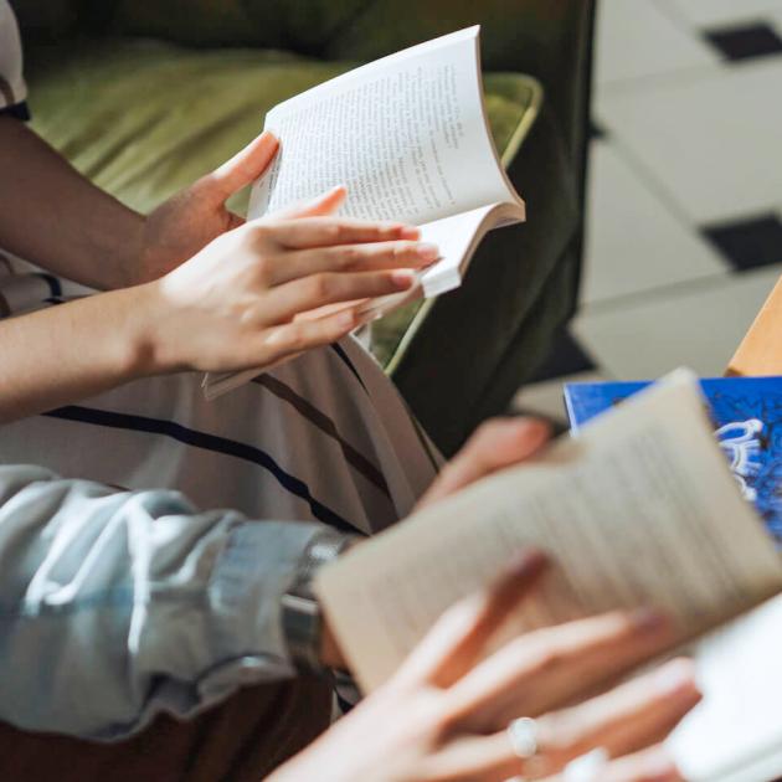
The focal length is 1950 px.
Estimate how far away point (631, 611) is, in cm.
83.7
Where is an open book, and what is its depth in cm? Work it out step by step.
Location: (396, 159)
Edge pixels: (205, 382), (480, 85)
Span in the image = sqrt((480 - 205)**2 + (382 - 85)**2) = 405 px
Physical span ~ 23.0 cm
Depth = focal length * physical span / span in the image = 1950 * 23.0 / 405 = 110.7 cm
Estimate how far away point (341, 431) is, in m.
1.152
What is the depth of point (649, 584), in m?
0.834
